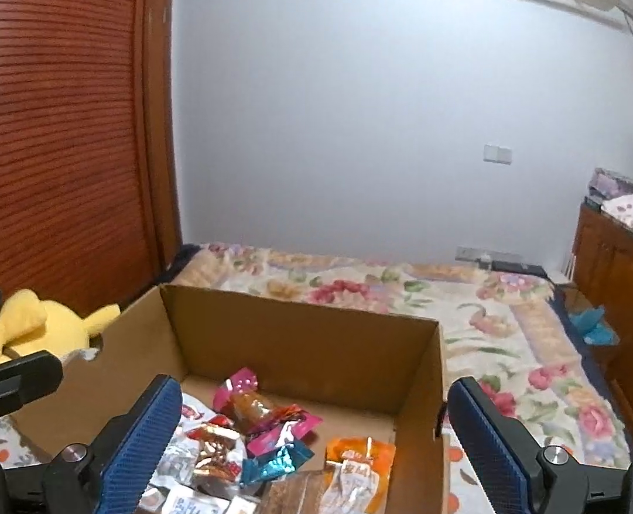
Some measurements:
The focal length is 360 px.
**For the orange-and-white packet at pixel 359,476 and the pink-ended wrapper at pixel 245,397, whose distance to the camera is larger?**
pink-ended wrapper

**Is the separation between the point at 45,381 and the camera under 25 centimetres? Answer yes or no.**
yes

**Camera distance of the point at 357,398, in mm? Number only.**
368

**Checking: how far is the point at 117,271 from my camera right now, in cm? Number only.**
108

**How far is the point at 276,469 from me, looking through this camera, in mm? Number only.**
264

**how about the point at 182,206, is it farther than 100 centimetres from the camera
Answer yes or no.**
yes

